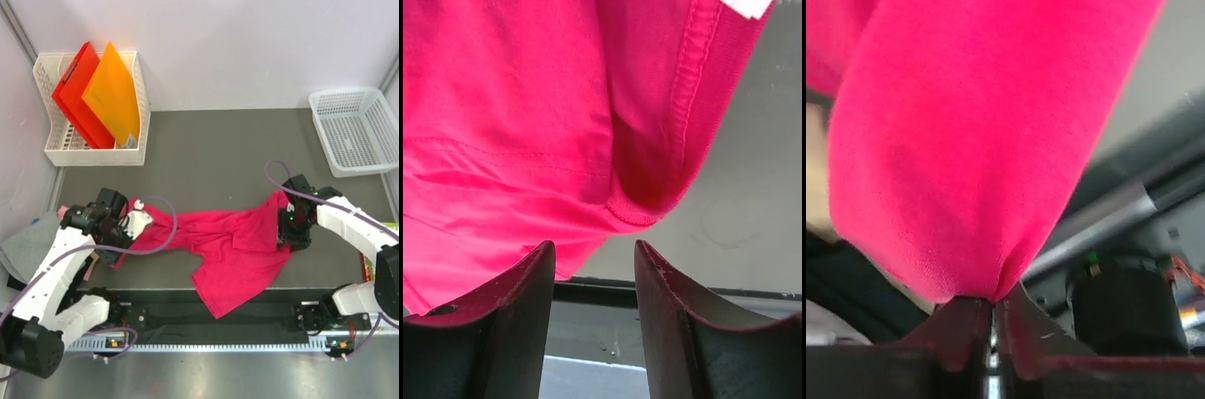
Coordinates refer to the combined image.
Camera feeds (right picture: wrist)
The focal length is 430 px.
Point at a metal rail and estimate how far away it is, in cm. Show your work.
Location: (1116, 216)
Opposite edges: (1074, 215), (1092, 248)
Apparent size = √((1092 - 1074)² + (248 - 215)²) = 38 px
True size ≈ 2.4 cm
Distance from the camera = focal length · true size / apparent size = 430 · 2.4 / 38 = 27.2 cm
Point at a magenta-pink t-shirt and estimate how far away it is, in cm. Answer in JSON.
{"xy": [963, 119], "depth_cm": 12.7}
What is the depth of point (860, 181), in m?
0.128
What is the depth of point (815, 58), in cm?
18.6
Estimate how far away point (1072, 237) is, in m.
0.272
